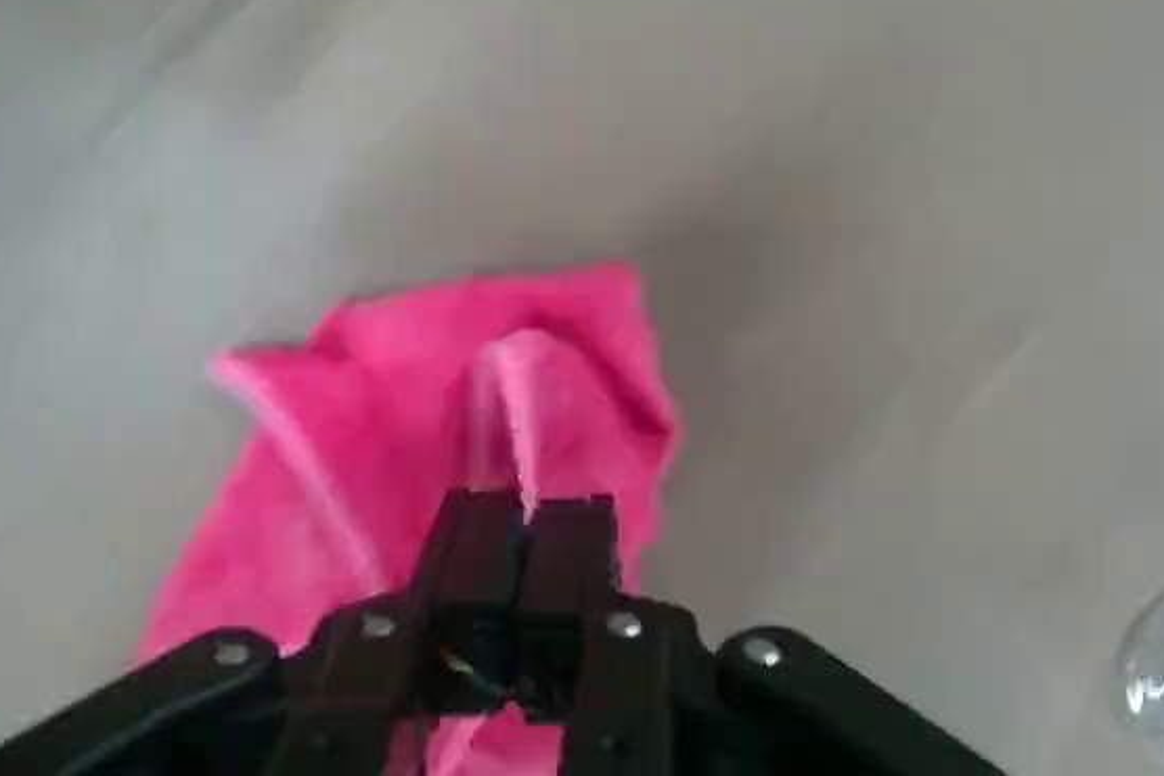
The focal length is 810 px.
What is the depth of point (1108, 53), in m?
0.238
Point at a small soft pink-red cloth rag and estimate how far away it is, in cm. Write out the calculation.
Location: (478, 383)
Edges: (217, 495), (672, 409)
Span in the image = √((672 - 217)² + (495 - 409)²) = 463 px
True span ≈ 12.1 cm
Distance = focal length × true span / span in the image = 810 × 12.1 / 463 = 21.2 cm
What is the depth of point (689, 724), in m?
0.096
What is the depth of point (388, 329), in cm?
20.4
